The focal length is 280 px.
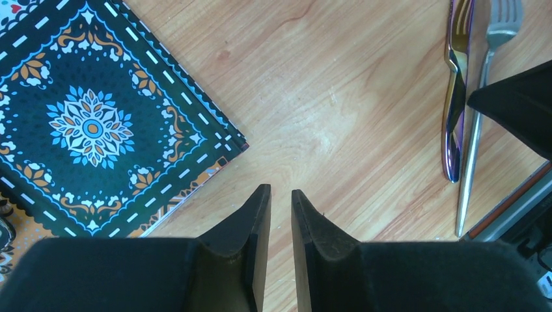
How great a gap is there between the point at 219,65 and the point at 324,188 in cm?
12.0

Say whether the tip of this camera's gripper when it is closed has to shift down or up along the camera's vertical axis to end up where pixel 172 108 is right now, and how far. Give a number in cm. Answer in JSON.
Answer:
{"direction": "up", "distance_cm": 5.0}

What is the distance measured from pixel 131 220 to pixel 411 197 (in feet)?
0.730

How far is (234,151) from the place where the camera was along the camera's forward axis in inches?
7.36

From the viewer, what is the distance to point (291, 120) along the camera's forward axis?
205mm

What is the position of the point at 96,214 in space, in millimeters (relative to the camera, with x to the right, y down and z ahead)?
(-124, 38, 188)

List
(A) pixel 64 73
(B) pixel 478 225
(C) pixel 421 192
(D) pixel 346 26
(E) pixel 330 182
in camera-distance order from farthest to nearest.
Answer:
1. (B) pixel 478 225
2. (C) pixel 421 192
3. (E) pixel 330 182
4. (D) pixel 346 26
5. (A) pixel 64 73

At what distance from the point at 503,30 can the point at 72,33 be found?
29.1 cm

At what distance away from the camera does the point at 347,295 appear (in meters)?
0.039

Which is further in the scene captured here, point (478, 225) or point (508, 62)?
point (478, 225)

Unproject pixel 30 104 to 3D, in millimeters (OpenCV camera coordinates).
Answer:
(-150, -32, 166)

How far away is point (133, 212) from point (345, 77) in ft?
0.584

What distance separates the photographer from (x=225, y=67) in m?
0.187

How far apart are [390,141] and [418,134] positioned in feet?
0.085

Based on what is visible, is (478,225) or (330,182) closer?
(330,182)

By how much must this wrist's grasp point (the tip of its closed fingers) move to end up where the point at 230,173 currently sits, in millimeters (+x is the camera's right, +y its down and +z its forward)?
(-36, -8, 55)

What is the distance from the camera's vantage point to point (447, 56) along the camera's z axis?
220mm

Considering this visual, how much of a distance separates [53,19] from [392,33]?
0.219 meters

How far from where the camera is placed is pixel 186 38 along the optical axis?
0.178 meters

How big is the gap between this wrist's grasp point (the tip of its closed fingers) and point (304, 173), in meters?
0.070

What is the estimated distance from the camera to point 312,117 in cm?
20.8

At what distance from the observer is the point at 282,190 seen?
8.50 inches

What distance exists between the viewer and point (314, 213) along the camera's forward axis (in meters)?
0.105

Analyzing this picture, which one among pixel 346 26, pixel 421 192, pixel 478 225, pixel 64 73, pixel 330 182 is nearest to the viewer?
pixel 64 73

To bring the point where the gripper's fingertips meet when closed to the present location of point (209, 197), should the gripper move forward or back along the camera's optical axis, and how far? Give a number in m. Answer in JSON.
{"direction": "forward", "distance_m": 0.055}

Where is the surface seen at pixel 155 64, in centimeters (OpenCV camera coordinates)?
(-7.5, -5.7, 16.8)

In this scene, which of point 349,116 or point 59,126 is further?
point 349,116
